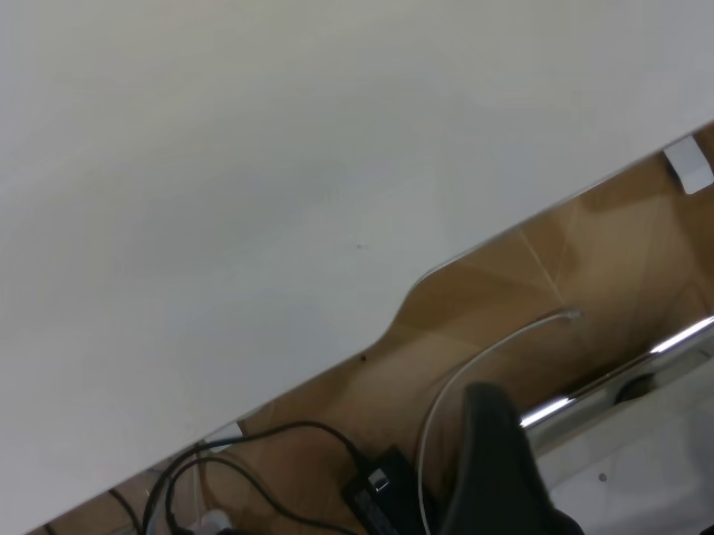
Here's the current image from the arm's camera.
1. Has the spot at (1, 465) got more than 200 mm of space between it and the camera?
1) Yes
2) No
1)
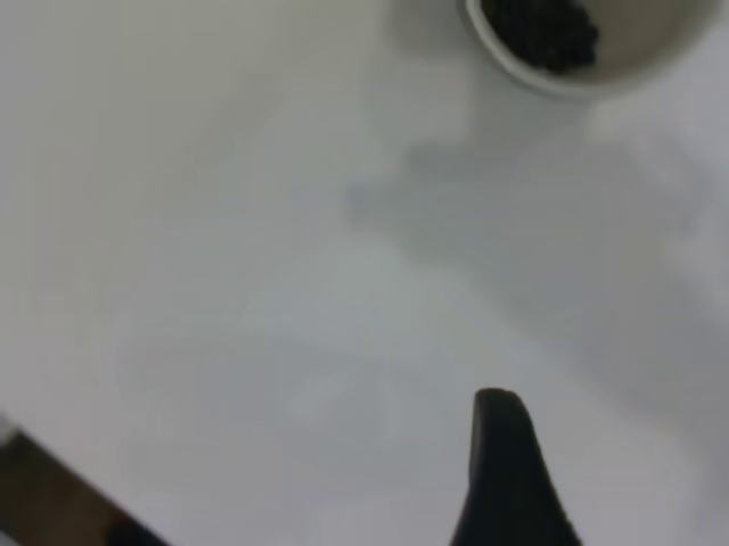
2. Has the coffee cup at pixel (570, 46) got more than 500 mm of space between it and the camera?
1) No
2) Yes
1)
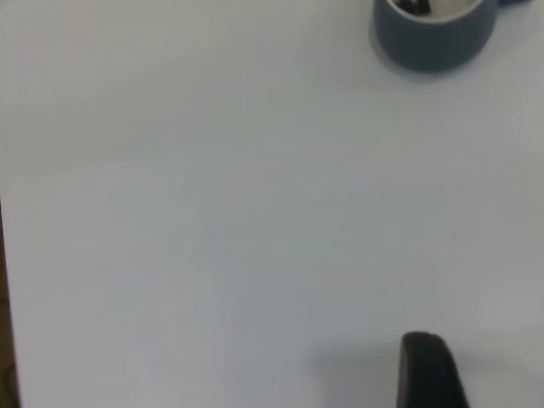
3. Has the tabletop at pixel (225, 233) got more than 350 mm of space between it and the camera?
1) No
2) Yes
2)
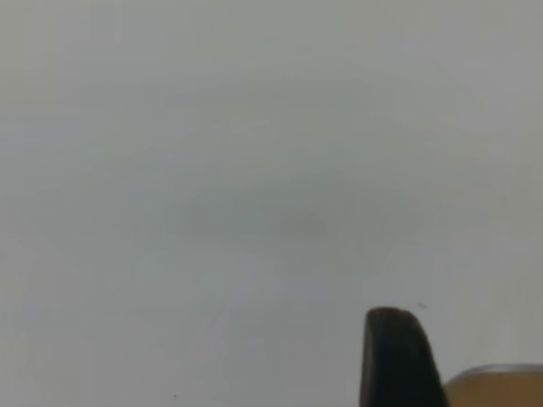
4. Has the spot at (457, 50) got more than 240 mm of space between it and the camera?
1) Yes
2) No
1)
